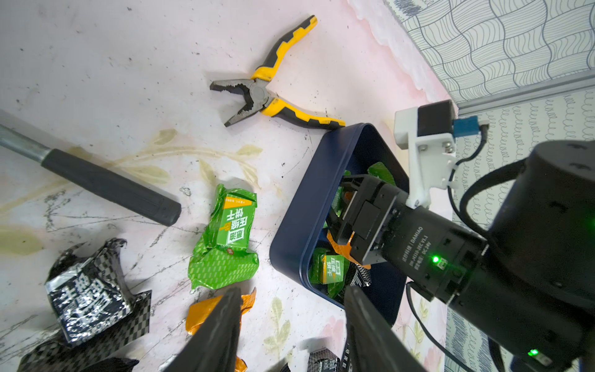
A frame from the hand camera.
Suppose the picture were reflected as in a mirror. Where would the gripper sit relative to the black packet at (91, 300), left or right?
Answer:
left
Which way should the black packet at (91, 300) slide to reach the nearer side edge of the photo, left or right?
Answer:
left
